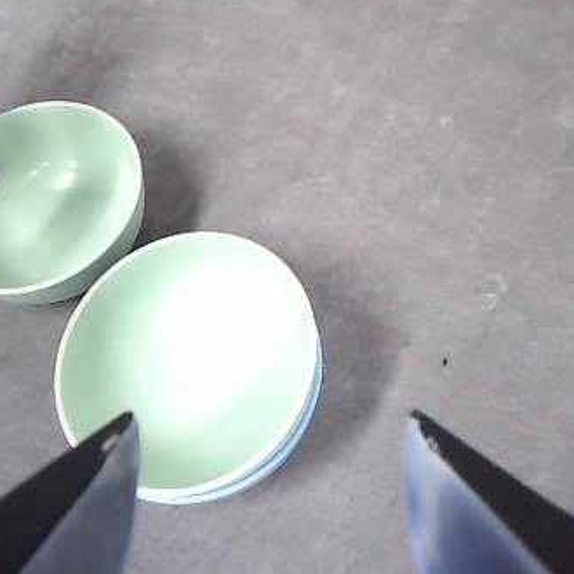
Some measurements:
Projected onto the approach axis, the distance from the fingertips to the green bowl at (33, 240) comes to 368 mm.
Laterally, the green bowl at (33, 240) lies away from the gripper tips by 154 mm to the left.
